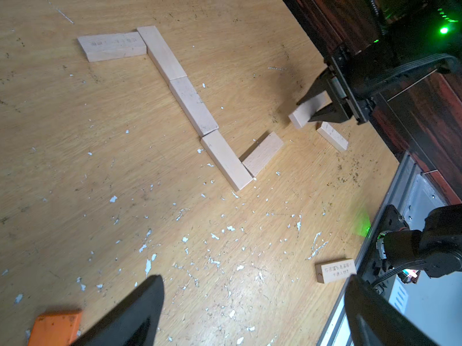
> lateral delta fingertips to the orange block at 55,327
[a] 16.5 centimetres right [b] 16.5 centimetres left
[b]
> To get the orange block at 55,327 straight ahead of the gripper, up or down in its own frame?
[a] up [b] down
[b]
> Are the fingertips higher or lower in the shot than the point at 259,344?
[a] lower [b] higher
[b]
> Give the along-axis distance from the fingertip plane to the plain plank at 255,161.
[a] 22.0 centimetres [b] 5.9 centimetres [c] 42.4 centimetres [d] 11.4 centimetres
[a]
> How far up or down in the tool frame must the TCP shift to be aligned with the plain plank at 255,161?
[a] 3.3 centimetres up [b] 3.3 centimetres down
[b]
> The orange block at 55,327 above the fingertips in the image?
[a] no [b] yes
[a]
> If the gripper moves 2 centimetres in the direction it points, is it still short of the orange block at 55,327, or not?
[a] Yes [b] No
[a]
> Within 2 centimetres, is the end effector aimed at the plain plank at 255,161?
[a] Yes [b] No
[b]
